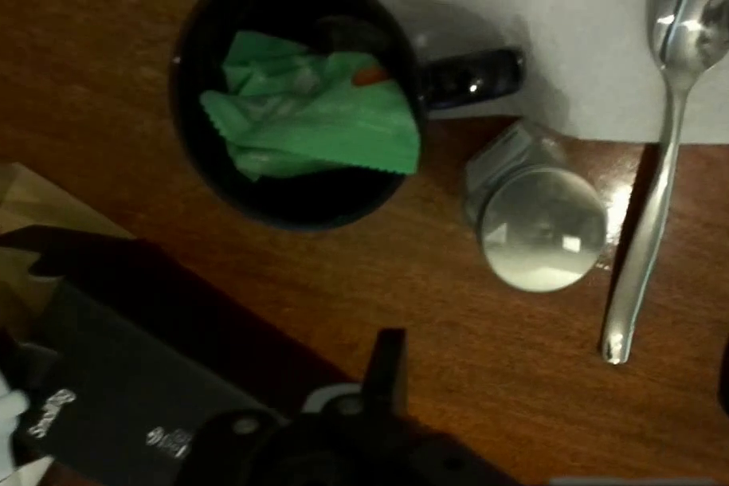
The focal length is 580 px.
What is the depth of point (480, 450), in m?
0.349
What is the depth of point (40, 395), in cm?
25.7
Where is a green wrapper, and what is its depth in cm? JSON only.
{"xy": [319, 127], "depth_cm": 19.1}
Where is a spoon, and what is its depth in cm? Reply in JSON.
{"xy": [650, 214], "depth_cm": 29.1}
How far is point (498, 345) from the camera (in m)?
0.324
